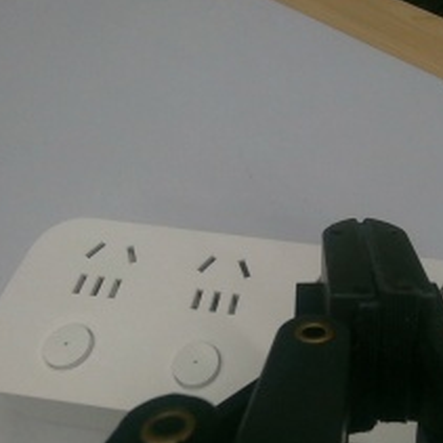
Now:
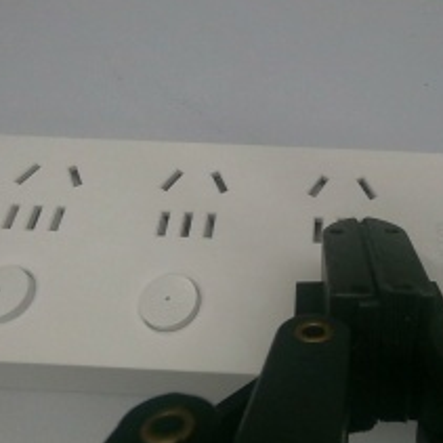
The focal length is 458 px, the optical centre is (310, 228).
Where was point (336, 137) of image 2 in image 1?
[433, 240]
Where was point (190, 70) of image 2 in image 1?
[306, 172]
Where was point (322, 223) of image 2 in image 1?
out of view
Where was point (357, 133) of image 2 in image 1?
out of view
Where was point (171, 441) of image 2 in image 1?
on the gripper
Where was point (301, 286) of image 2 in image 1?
on the gripper
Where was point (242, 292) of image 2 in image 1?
hidden
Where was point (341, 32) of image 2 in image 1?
[431, 147]
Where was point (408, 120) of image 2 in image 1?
out of view
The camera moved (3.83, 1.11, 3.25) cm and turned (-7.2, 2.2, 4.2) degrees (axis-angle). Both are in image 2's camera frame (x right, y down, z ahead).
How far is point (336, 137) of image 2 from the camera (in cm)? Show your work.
In image 1: (433, 240)
Lens distortion: small
Without the rotation = (433, 240) rotated by (7.2, -2.2, -4.2) degrees = (413, 174)
Disparity in x = 413 − 336 = 77 px
Pixels from centre = 413 − 310 = 103 px
Depth = (focal length × move right − pixels from centre × move ahead) / disparity = (458 × 3.83 − 103 × 3.25) / 77 = (1754.14 − 334.75) / 77 = 1419.39 / 77 = 18.4 cm
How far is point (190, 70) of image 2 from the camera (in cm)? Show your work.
In image 1: (306, 172)
Lens distortion: small
Without the rotation = (306, 172) rotated by (7.2, -2.2, -4.2) degrees = (282, 113)
Disparity in x = 282 − 190 = 92 px
Pixels from centre = 282 − 310 = -28 px
Depth = (focal length × move right − pixels from centre × move ahead) / disparity = (458 × 3.83 − (-28) × 3.25) / 92 = (1754.14 − (-91)) / 92 = 1845.14 / 92 = 20.1 cm
